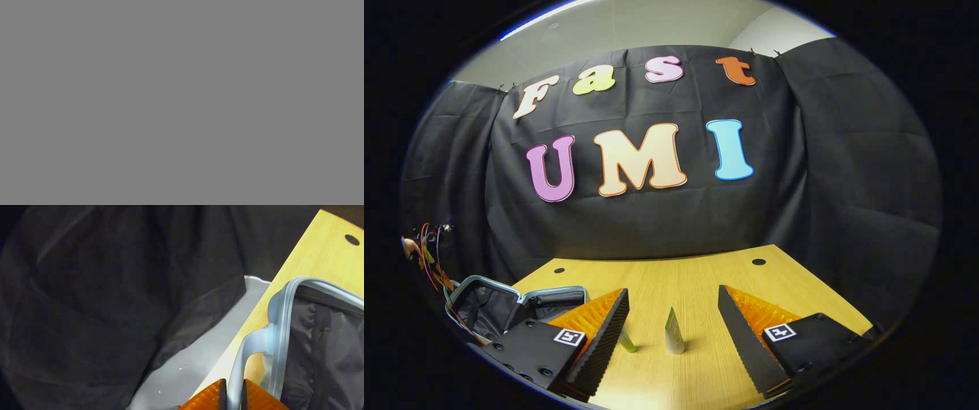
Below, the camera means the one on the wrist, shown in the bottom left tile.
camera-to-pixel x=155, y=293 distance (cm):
68
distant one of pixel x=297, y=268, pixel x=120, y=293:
pixel x=120, y=293
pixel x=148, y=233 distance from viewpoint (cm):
50
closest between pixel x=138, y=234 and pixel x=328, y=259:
pixel x=328, y=259
